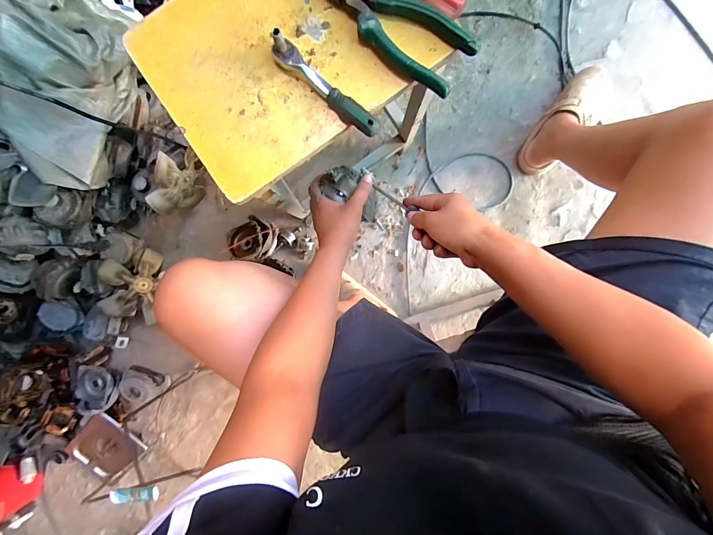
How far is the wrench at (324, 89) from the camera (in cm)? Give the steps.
Edge pixels: (271, 35), (375, 134)
Actual span parallel to the image plane ~ 15.9 cm
Span in pixels = sqrt((375 - 271)**2 + (134 - 35)**2) = 144 px
Focal length ~ 340 px
Depth = focal length * actual span / span in pixels = 340 * 15.9 / 144 = 37.5 cm
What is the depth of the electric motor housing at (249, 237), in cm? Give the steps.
Edge pixels: (227, 237), (277, 237)
Actual span parallel to the image plane ~ 12.0 cm
Span in pixels = 277 - 227 = 50 px
Depth = focal length * actual span / span in pixels = 340 * 12.0 / 50 = 81.6 cm
